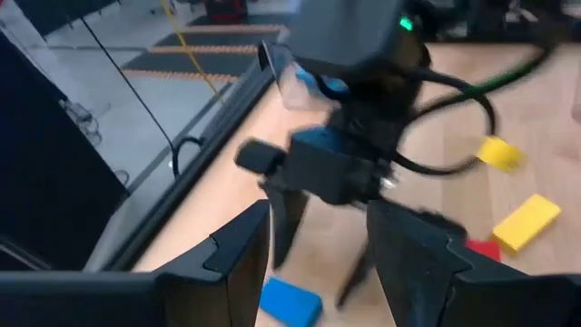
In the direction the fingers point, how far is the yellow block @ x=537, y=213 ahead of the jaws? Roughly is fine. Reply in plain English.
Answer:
148 millimeters more.
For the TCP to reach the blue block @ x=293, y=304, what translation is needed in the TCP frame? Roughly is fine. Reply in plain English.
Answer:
To get to the blue block @ x=293, y=304: 10 millimeters left, 138 millimeters down and 96 millimeters forward.
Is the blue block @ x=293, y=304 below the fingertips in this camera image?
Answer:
Yes.
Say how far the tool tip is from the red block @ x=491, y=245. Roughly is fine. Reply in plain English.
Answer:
It's 220 millimeters.
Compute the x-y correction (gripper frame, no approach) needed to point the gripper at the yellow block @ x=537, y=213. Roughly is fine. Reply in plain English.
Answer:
To line the gripper up with the yellow block @ x=537, y=213 in its own frame, it should move 221 millimeters right and 80 millimeters down.
